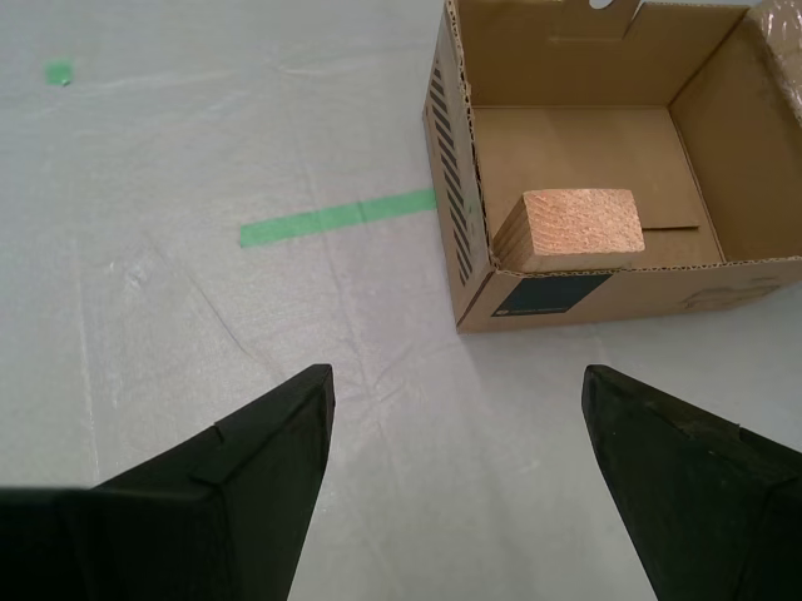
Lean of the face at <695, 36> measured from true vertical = 3 deg
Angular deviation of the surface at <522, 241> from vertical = 2 deg
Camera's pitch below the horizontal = 68 deg
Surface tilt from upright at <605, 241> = 84 deg
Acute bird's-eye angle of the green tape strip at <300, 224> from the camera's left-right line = 17 deg
